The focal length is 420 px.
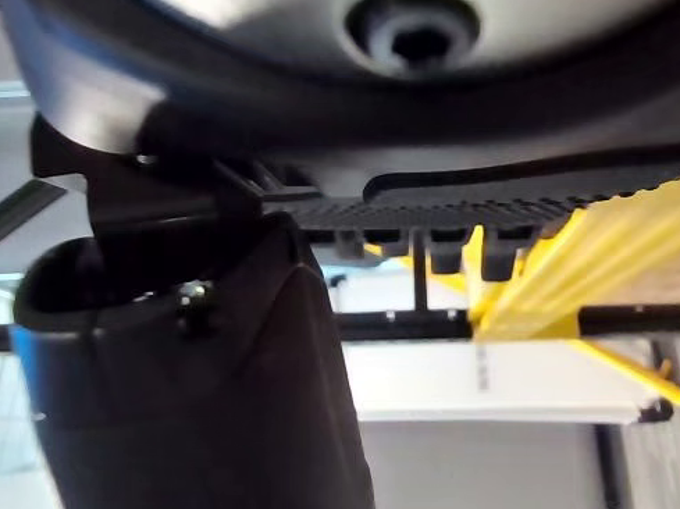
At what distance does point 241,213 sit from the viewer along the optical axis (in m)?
0.064

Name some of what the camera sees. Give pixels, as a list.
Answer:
- white panel (476,383)

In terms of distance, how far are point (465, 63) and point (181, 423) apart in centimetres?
5.5

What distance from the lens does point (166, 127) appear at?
0.059 metres

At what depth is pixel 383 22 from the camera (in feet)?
0.153

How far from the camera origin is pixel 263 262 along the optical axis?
2.43 inches

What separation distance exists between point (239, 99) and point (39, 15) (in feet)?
0.072

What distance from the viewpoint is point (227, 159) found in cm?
6.4

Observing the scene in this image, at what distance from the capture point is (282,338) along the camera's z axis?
0.208 ft

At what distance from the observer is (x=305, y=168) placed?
0.067m

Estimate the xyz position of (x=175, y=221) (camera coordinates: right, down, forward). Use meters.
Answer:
(-0.023, -0.004, 0.061)

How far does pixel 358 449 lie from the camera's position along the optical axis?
85 millimetres

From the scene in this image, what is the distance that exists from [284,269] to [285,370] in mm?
15

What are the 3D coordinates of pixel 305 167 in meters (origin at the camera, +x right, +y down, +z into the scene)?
(-0.005, -0.013, 0.066)

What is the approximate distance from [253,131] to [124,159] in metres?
0.020
